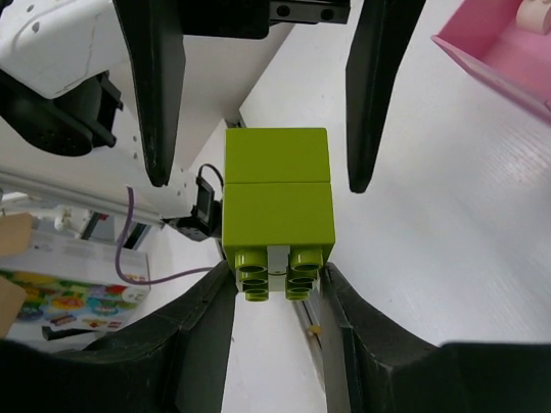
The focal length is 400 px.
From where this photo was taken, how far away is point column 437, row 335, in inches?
Somewhere near 15.0 inches.
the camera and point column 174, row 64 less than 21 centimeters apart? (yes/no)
Yes.
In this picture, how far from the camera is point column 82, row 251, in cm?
I'd say 91.7 centimeters.
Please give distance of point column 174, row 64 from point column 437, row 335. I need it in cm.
~35.2 centimeters
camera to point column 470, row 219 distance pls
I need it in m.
0.388 meters from the camera.
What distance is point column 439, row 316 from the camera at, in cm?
Roughly 38.6 centimeters from the viewpoint.
